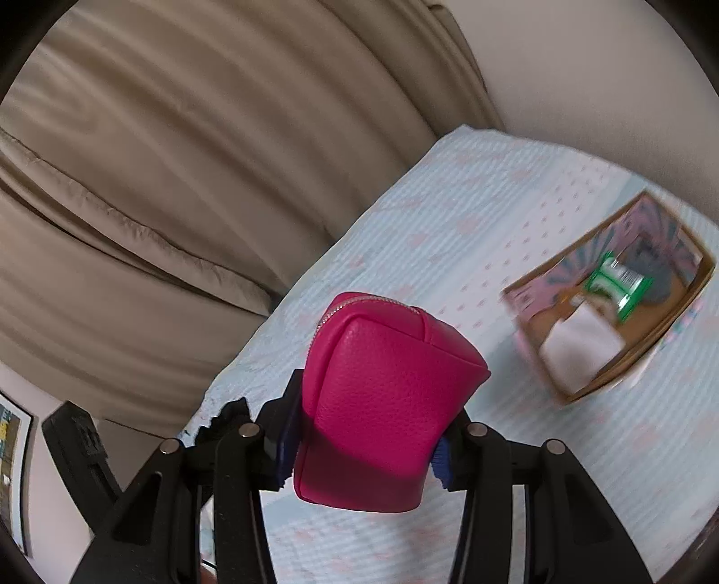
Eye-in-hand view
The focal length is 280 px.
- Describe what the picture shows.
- A black gripper holds a bright pink zip pouch above a pale blue patterned cloth, with an open box of small items to the right and beige curtains behind.
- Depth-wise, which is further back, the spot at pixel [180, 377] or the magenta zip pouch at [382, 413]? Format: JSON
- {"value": "spot at pixel [180, 377]"}
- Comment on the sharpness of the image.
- Somewhat soft and slightly blurry
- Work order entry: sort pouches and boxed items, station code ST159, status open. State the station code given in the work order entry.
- ST159
